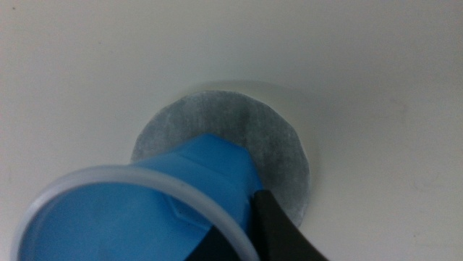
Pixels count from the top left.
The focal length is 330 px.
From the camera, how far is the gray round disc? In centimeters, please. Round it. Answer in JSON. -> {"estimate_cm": 16}
